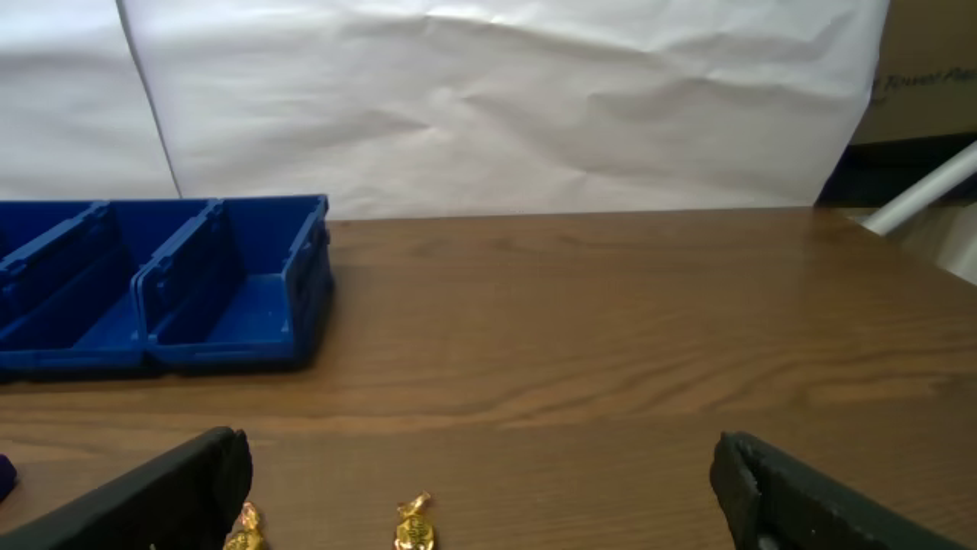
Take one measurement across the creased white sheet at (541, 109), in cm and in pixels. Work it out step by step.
True size ≈ 80.7 cm
Edge pixels: (161, 109), (864, 109)
Apparent size = 864 − 161 = 703 px
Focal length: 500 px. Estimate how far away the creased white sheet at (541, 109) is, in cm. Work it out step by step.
Distance from the camera = focal length × true size / apparent size = 500 × 80.7 / 703 = 57.4 cm
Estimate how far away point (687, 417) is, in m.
0.33
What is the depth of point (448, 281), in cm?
48.1
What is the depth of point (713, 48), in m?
0.55
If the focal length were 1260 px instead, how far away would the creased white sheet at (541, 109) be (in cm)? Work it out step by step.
Distance from the camera = focal length × true size / apparent size = 1260 × 80.7 / 703 = 144.6 cm
